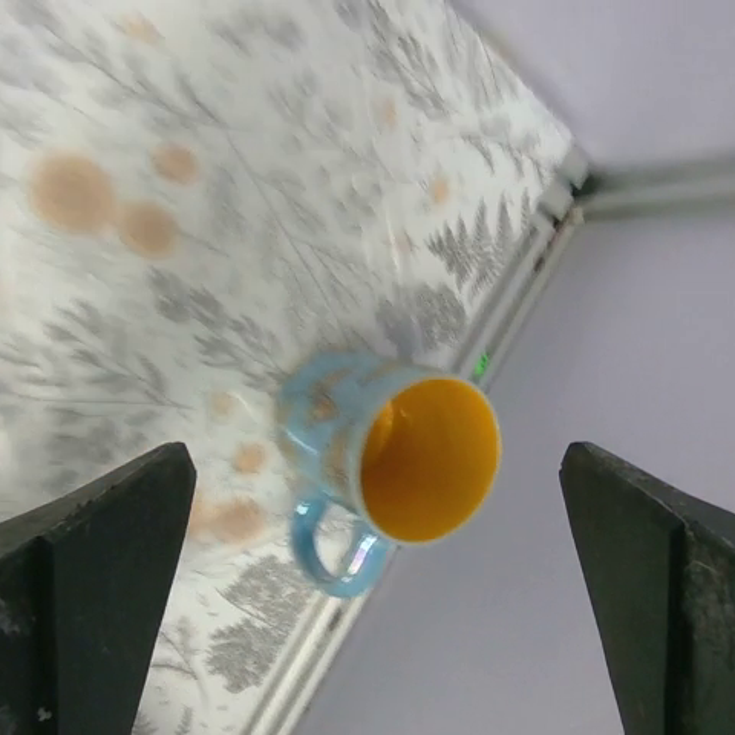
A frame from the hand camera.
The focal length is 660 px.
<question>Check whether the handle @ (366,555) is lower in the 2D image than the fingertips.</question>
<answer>Yes.</answer>
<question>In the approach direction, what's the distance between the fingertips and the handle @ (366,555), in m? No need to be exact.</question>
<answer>0.07 m from the fingertips.</answer>
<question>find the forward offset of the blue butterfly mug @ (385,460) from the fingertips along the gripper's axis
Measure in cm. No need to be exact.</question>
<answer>About 13 cm along the axis.</answer>
